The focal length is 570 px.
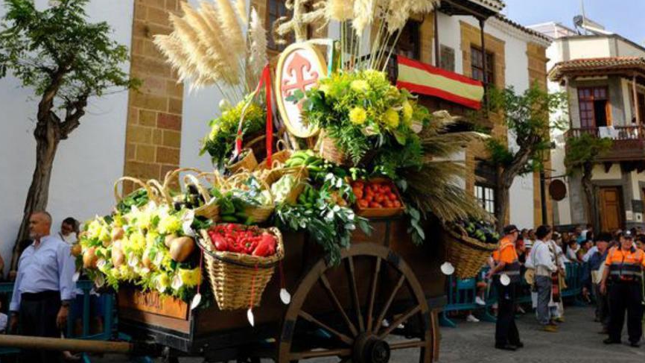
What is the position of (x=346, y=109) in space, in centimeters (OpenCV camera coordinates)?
(15, -46, 366)

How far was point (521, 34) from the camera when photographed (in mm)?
18736

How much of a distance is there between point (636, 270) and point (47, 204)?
9021 millimetres

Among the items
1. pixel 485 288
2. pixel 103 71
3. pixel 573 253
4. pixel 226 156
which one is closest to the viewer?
pixel 226 156

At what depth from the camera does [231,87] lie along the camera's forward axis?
4.83 meters

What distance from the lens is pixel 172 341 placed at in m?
3.18

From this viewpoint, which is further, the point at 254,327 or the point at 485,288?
the point at 485,288

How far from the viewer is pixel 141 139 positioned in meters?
10.1

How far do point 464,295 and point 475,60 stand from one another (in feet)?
29.5

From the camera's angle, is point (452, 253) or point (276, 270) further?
point (452, 253)

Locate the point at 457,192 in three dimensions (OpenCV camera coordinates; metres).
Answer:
(0.95, 0.08, 4.09)

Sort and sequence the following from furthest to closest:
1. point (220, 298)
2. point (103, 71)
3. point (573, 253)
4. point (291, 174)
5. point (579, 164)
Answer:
point (579, 164) > point (573, 253) > point (103, 71) > point (291, 174) > point (220, 298)

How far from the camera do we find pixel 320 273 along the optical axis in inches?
135

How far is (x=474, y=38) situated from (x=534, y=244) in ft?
28.4

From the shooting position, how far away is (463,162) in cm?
418

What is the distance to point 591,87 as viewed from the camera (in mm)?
23314

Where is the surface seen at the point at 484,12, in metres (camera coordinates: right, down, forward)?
(4.26, -4.47, 15.37)

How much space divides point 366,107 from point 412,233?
38.3 inches

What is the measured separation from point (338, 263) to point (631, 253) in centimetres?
682

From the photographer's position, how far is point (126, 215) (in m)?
3.64

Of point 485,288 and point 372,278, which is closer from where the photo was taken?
point 372,278

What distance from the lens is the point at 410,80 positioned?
1288 cm

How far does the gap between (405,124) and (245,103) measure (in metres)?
1.55
